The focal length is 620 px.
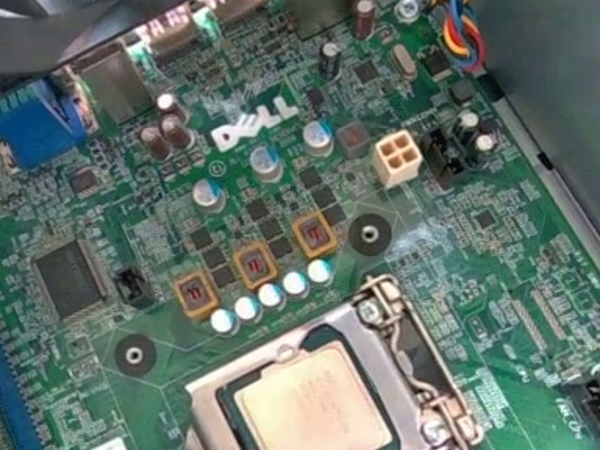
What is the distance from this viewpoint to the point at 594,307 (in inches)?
6.90

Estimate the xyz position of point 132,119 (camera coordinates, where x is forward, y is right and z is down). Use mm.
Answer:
(195, -53, -33)

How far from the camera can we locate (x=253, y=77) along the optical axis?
19.8cm

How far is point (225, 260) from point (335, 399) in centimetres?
5.1

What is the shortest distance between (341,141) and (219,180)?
3.8cm

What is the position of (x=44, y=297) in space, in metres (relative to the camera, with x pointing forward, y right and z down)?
(0.180, -0.077, 0.022)

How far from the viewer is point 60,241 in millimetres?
186

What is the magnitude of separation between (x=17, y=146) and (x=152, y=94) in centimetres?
4.3

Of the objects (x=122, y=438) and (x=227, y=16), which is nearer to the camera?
(x=122, y=438)

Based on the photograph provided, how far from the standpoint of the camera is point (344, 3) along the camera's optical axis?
0.640 ft

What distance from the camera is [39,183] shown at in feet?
0.63

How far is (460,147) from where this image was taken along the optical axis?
0.591ft

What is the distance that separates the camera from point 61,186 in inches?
7.52

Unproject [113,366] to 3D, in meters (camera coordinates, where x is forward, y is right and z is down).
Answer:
(0.175, -0.055, 0.041)

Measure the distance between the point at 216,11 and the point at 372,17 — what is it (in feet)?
0.16

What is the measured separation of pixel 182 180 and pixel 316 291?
5.4cm

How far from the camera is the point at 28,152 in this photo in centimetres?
18.6

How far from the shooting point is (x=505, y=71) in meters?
0.20

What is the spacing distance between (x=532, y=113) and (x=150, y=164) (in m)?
0.12

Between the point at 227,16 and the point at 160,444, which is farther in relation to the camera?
the point at 227,16

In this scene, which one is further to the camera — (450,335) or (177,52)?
(177,52)
